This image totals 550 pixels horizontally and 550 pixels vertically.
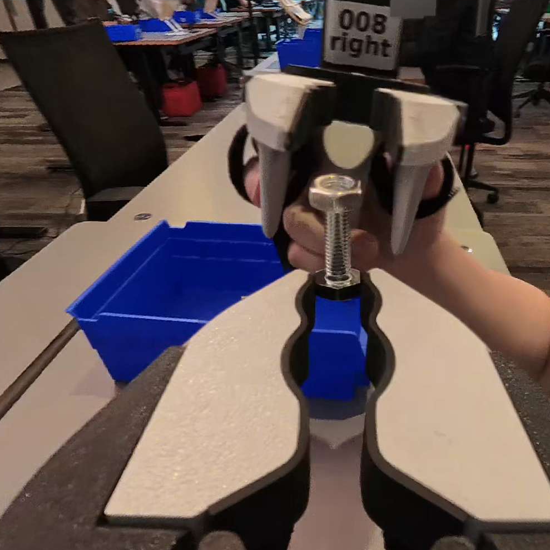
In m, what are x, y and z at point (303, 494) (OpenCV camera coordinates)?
(0.006, 0.038, 0.074)

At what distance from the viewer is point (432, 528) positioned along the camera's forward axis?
0.202 feet

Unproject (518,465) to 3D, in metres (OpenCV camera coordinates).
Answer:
(0.039, 0.030, 0.064)

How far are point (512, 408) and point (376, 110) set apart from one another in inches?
5.45

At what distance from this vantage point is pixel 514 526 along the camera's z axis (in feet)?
0.18

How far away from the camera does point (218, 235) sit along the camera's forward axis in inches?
24.38

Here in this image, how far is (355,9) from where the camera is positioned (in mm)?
231

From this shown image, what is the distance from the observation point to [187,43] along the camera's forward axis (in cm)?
443.8

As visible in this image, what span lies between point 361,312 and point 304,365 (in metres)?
0.03

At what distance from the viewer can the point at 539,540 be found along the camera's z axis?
0.177ft

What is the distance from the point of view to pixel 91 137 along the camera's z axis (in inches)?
55.79

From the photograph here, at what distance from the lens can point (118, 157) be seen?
1492mm

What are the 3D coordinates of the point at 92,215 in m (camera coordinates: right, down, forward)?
(-0.473, -0.151, 1.330)

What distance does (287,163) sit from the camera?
182 mm
